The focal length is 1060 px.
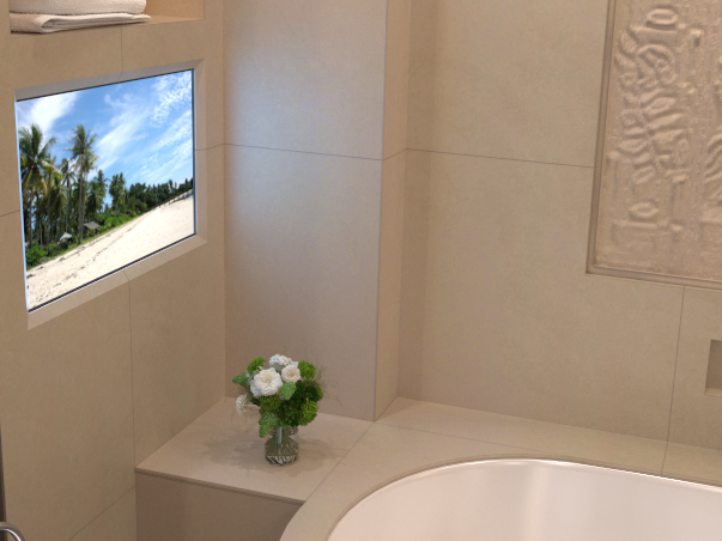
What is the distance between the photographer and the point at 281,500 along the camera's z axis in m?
2.09

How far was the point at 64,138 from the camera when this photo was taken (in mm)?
1863

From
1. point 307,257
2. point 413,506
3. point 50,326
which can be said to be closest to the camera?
point 50,326

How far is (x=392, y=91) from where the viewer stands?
7.33ft

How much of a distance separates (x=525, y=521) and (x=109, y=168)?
1121mm

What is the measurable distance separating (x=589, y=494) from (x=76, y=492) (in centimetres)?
103

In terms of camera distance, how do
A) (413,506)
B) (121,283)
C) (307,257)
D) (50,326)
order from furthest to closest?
1. (307,257)
2. (413,506)
3. (121,283)
4. (50,326)

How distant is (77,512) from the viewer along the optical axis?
2026 mm

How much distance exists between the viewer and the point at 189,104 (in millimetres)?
2241

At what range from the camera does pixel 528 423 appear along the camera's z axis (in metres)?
2.42

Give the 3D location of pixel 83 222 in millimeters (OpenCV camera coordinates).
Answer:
(-496, -88, 1948)

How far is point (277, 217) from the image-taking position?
7.75ft

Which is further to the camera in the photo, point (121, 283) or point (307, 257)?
point (307, 257)

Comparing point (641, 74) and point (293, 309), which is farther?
point (293, 309)

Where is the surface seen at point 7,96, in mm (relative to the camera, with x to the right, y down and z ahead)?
(-545, -271, 1685)

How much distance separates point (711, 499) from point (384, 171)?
0.96 metres

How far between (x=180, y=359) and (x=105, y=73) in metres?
0.67

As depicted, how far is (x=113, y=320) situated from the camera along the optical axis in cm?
205

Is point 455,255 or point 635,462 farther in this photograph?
point 455,255

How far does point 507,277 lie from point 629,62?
54 cm

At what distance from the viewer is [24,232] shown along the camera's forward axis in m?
1.80

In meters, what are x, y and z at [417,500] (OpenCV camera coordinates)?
(0.12, 0.47, 2.20)

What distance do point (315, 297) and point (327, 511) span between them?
528 millimetres
